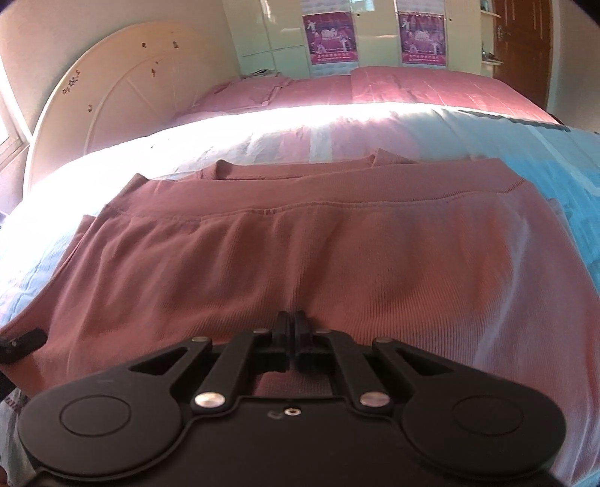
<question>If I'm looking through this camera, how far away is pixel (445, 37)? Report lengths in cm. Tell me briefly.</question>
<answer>Pixel (445, 37) sits 152.9 centimetres from the camera.</answer>
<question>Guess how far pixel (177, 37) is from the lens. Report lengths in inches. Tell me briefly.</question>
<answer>Pixel (177, 37) lies at roughly 44.2 inches from the camera.</answer>
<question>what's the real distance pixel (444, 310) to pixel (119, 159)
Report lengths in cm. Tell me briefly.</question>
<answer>Going straight from pixel (444, 310) to pixel (119, 159) covers 54.7 centimetres.</answer>
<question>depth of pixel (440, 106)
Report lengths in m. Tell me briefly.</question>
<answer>The estimated depth of pixel (440, 106) from the camera is 0.340 metres.</answer>
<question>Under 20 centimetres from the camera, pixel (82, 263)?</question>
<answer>no</answer>
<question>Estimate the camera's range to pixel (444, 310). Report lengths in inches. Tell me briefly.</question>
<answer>Looking through the camera, pixel (444, 310) is about 5.8 inches away.</answer>
